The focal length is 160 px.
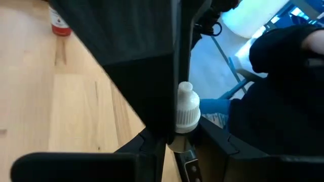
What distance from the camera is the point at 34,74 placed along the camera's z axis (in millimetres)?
270

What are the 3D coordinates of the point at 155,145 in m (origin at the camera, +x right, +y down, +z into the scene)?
(-0.003, 0.021, 0.064)

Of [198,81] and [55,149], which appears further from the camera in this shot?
[198,81]

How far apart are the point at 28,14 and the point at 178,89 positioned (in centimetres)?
41.6

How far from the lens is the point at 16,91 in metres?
0.25

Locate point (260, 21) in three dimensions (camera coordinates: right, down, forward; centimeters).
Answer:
(163.9, -120.4, 274.4)

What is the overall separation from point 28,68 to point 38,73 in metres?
0.02

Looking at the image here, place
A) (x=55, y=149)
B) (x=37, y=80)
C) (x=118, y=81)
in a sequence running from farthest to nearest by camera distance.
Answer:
(x=37, y=80)
(x=55, y=149)
(x=118, y=81)

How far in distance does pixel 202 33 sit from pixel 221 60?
5.964ft

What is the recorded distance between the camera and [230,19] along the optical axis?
3.00 meters

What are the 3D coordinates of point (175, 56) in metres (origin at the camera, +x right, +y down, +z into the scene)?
(0.004, -0.012, 0.055)

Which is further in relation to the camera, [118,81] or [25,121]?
[25,121]

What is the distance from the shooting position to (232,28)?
302.4 centimetres

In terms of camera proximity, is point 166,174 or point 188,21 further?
point 166,174

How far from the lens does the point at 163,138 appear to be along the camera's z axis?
7.6 cm

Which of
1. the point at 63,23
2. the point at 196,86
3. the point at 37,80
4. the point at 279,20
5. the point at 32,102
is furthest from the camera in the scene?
the point at 279,20

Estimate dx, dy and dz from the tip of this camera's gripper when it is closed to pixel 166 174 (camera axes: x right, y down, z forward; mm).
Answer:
(-6, 116, 160)

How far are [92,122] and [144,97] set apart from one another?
0.768 feet

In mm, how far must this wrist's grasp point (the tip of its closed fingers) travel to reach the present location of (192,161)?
180

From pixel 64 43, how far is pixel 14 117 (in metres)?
0.17

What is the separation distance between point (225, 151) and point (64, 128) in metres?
0.25

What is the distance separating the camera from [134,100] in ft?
0.21

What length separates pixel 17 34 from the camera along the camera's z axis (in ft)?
0.97

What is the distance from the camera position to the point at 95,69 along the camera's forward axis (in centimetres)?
32.5

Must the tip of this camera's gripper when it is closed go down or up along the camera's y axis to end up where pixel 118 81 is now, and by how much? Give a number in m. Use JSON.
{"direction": "up", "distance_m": 0.023}

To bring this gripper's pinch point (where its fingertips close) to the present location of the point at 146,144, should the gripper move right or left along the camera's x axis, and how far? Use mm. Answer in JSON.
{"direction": "left", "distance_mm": 17}

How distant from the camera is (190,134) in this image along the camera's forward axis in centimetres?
8.5
